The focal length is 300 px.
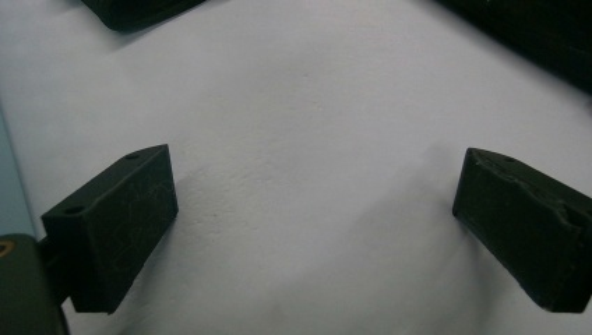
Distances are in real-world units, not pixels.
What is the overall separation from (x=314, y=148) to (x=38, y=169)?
96mm

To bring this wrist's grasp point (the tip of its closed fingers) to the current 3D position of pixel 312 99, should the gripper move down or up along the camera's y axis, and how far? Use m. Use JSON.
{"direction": "up", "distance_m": 0.028}

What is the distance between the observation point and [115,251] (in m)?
0.064

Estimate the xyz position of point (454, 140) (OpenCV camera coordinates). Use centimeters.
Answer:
(5.9, -1.0, 11.2)

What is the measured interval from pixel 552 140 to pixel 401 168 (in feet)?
0.200

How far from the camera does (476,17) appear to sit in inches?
5.42

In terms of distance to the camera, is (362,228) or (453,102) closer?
(362,228)

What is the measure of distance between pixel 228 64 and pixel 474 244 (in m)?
0.111

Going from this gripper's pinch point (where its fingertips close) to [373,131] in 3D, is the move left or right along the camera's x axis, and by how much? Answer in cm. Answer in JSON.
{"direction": "right", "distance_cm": 1.9}

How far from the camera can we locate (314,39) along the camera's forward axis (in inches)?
5.13

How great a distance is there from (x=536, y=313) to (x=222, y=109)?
120mm

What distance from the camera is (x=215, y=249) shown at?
9.4 centimetres

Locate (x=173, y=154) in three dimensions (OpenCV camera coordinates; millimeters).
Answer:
(-43, -5, 107)

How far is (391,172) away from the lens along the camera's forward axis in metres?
0.106

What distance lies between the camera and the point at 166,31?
5.12 inches

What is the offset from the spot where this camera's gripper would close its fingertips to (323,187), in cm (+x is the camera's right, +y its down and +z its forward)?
(-0.1, 0.5, -0.9)

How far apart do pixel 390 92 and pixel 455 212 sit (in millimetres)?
52

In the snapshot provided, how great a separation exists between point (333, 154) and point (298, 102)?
0.083ft

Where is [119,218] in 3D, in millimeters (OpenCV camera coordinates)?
(-38, 11, 66)

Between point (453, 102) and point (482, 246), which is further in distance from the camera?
point (453, 102)

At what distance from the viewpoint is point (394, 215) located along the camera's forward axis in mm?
99

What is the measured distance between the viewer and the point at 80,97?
4.55 inches

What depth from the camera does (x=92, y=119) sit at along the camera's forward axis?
0.112m

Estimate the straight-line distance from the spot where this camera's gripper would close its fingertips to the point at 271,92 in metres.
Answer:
0.037

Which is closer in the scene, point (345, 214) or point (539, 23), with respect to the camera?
point (345, 214)
